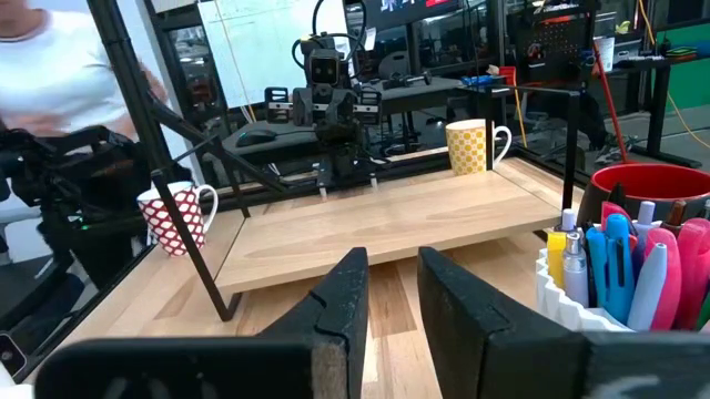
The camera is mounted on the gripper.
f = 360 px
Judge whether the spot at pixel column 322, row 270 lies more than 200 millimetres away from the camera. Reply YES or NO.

YES

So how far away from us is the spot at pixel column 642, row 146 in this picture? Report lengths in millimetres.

3173 millimetres

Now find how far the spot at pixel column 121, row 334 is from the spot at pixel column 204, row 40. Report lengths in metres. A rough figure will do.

2.85 metres

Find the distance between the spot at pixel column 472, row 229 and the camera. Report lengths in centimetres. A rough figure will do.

41 centimetres

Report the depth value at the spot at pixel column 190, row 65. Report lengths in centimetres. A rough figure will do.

280 centimetres

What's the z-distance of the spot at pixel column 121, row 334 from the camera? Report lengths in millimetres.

413 millimetres

